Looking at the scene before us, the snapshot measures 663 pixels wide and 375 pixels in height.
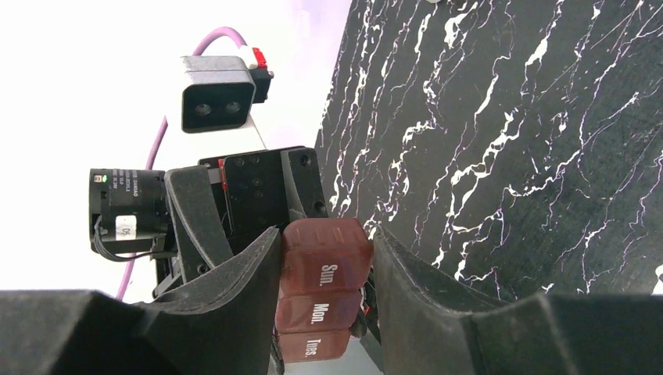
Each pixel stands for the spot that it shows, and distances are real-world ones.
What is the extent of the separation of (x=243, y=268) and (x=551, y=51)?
385 millimetres

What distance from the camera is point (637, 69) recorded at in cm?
28.6

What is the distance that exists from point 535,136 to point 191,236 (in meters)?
0.347

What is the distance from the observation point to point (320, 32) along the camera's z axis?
2.155 ft

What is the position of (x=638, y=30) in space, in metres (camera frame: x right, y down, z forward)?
(0.260, -0.137, 0.286)

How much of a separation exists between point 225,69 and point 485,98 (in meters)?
0.323

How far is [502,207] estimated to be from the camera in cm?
38.4

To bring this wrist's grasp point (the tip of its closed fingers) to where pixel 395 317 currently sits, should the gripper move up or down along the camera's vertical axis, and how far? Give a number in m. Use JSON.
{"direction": "down", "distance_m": 0.019}

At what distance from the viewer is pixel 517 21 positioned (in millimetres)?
370

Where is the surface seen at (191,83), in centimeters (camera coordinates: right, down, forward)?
(-7.4, -5.7, 17.8)

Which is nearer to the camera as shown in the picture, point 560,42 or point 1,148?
point 560,42

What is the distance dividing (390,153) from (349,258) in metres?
0.411

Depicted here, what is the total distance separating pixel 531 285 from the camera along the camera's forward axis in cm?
35.7

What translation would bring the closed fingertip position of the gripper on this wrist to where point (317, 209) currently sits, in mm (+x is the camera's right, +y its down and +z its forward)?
(-8, -7, 72)

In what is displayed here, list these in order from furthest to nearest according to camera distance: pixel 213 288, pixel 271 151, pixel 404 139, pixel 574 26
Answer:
pixel 404 139
pixel 574 26
pixel 271 151
pixel 213 288

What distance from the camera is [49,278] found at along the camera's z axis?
0.647m

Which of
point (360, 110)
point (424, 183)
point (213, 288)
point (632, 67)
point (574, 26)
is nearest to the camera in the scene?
point (213, 288)

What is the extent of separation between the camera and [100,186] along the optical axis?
23.6cm

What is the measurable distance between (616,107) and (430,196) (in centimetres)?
22.3

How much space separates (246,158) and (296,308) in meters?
0.104

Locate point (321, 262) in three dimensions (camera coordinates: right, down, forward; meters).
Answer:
(-0.004, 0.030, 0.143)

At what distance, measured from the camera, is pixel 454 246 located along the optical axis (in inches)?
17.19

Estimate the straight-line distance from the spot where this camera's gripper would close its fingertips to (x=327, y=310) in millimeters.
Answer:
40

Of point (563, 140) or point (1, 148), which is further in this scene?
point (1, 148)

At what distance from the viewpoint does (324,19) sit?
0.648 meters

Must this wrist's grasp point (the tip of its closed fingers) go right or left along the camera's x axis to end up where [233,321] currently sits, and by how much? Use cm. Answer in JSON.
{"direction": "left", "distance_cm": 2.0}

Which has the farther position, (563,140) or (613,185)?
(563,140)
